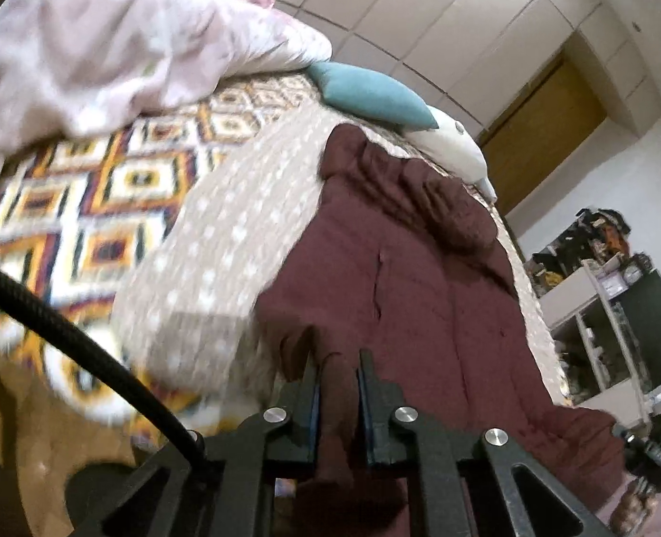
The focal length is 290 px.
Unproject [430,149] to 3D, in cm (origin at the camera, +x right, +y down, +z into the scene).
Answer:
(36.4, -44.3, 97.7)

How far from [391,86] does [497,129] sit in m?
2.320

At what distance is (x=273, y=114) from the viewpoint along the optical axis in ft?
1.913

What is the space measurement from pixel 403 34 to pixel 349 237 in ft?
6.770

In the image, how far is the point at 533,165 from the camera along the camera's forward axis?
2.575 m

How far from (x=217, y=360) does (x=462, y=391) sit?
0.271 metres

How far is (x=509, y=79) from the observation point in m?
1.582

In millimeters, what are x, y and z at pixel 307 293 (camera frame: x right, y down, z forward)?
(-22, 23, 275)

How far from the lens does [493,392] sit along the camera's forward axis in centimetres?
33.3

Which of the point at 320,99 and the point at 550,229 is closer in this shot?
the point at 320,99

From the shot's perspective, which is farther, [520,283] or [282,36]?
[520,283]

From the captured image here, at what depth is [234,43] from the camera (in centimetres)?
44.1

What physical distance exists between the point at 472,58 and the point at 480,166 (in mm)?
1343

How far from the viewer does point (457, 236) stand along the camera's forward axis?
48.2cm

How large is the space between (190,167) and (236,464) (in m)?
0.379

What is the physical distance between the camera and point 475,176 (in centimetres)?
103.3

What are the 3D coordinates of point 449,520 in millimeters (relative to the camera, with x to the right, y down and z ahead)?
(23, 50, 38)

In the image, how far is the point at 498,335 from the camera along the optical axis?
439 millimetres

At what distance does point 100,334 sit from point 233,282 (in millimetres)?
139

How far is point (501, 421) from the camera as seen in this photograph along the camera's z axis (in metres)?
0.302

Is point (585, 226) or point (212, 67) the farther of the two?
point (585, 226)

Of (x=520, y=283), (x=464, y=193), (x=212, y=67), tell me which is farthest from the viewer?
(x=520, y=283)

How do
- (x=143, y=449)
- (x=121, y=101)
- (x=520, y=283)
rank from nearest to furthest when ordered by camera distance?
1. (x=143, y=449)
2. (x=121, y=101)
3. (x=520, y=283)
